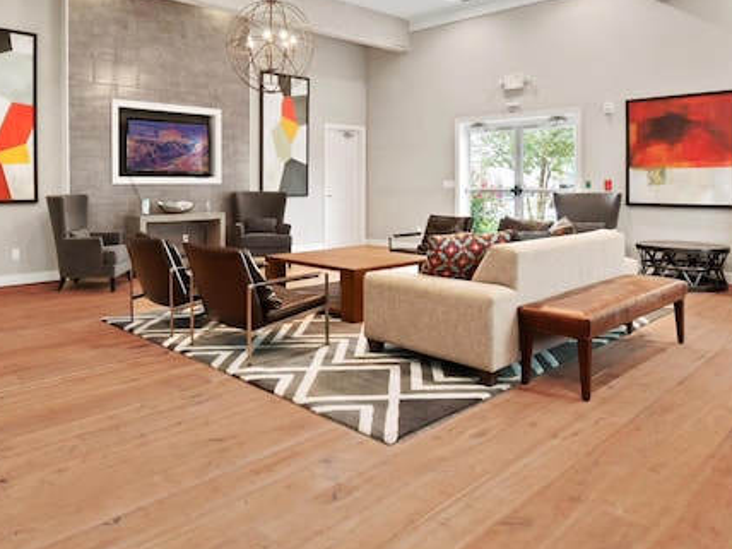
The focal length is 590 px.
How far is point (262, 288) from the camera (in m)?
3.758
